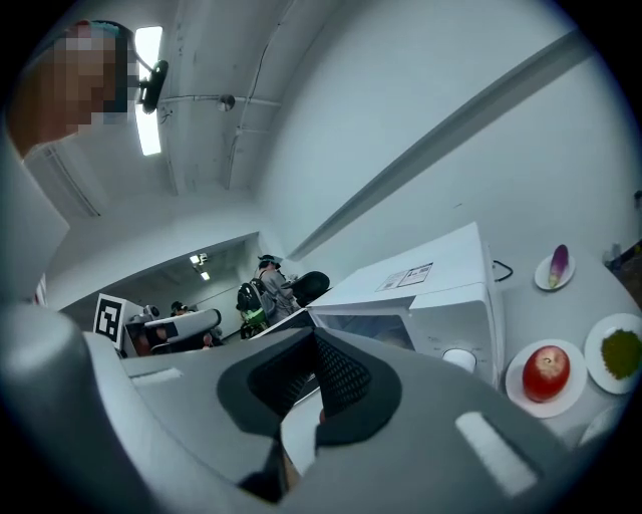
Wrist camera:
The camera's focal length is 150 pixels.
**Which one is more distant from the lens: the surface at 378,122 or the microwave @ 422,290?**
surface at 378,122

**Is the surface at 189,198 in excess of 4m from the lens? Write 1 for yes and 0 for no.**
0

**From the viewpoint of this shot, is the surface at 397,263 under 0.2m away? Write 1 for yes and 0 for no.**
0

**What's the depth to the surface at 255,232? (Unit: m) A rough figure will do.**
2.5

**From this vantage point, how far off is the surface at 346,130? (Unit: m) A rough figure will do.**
1.1

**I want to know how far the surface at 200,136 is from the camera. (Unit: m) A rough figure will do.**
1.4

